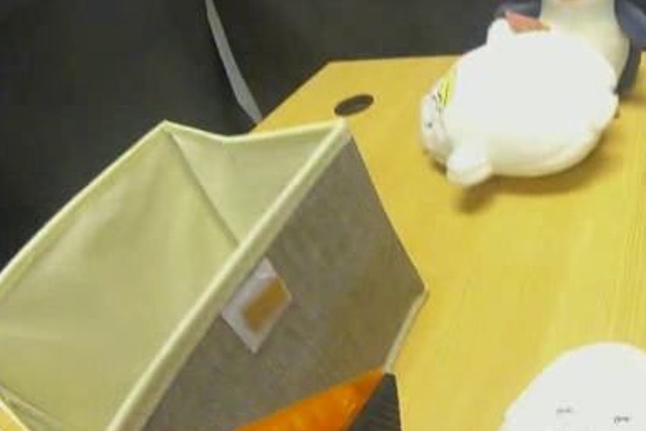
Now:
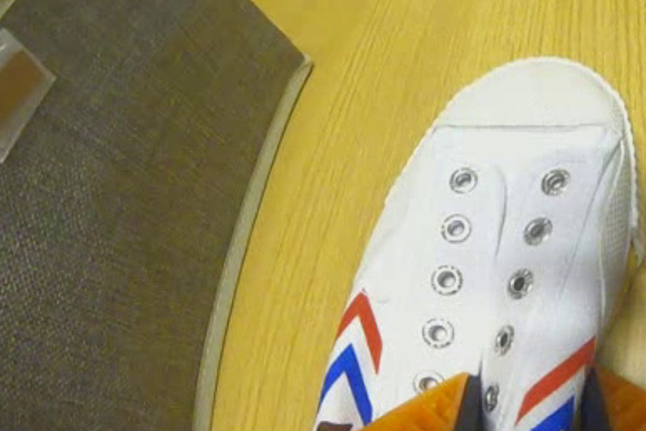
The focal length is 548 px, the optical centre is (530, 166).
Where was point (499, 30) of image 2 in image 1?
[578, 298]
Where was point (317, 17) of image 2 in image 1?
[429, 247]
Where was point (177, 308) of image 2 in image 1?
out of view
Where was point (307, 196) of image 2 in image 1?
[418, 395]
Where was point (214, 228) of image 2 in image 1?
hidden
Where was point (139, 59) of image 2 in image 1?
[338, 289]
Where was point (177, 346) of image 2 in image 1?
out of view
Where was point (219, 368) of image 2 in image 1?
out of view
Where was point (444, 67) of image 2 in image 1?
[534, 319]
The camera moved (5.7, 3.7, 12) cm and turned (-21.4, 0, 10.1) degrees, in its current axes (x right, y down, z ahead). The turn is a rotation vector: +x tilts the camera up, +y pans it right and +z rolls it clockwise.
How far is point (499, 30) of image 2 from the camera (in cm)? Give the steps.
In image 1: (578, 298)
Lens distortion: too large to triangulate
Estimated depth ≈ 28.2 cm
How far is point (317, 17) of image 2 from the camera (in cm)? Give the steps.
In image 1: (429, 247)
Lens distortion: too large to triangulate
Estimated depth ≈ 35.1 cm
